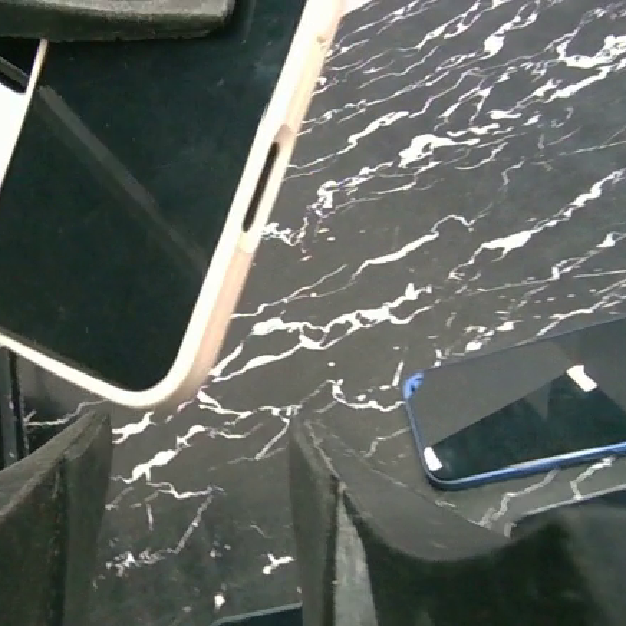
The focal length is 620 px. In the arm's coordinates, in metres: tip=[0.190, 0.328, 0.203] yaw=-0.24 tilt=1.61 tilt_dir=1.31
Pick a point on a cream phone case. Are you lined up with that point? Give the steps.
Cream phone case: at (175, 391)
Where the gripper would land if lowered vertically: (196, 424)
Offset right in the image ~ 0.004 m
Offset up in the image ~ -0.007 m (as if seen from straight overhead; perspective puts the point's pixel above the landing spot)
Image right, in the arm's axes = (cos(yaw), sin(yaw)) = (cos(-0.24), sin(-0.24)) = (0.971, -0.238)
Image up, in the arm's axes = (-sin(yaw), cos(yaw)) = (0.238, 0.971)
Move = offset right * image right + offset up * image up = 0.004 * (0.971, -0.238) + (-0.007) * (0.238, 0.971) = (0.002, -0.008) m
Goal = tip + move = (0.190, 0.328) + (0.002, -0.008) = (0.192, 0.320) m
Distance to move = sqrt(0.002**2 + (-0.008)**2) = 0.008 m
Lined up (within 0.02 m)? 0.008 < 0.02, so yes
